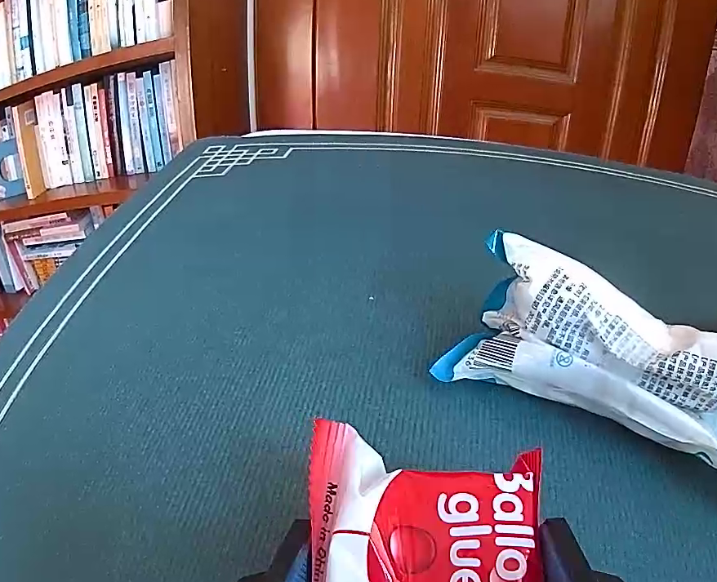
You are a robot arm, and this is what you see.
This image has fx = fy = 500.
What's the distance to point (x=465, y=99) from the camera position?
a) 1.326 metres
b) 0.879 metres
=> b
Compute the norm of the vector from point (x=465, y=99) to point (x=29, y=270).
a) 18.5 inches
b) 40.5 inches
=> b
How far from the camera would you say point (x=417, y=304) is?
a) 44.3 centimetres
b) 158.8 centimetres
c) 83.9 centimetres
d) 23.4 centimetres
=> d
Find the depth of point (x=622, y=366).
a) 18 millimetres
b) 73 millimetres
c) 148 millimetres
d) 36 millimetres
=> c
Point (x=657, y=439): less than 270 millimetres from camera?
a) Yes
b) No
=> a
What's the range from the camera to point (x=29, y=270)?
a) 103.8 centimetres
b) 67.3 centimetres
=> a
